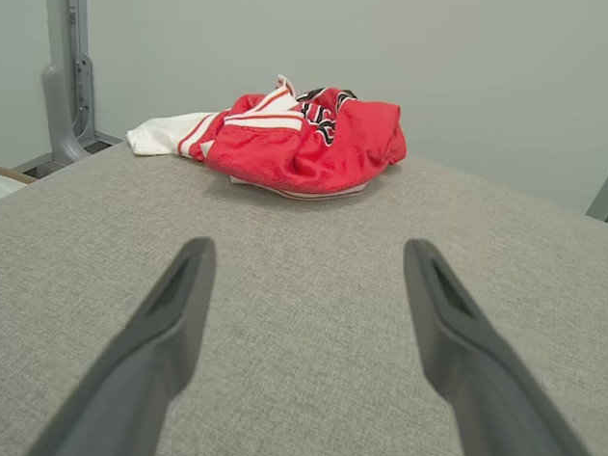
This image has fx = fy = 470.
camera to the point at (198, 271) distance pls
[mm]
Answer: 92 mm
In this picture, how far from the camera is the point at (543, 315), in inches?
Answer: 12.0 in
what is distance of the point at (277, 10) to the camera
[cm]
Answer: 77.8 cm
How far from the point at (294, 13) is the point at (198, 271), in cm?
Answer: 77.1 cm
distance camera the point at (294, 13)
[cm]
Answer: 77.2 cm
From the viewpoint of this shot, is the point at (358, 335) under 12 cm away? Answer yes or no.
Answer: No
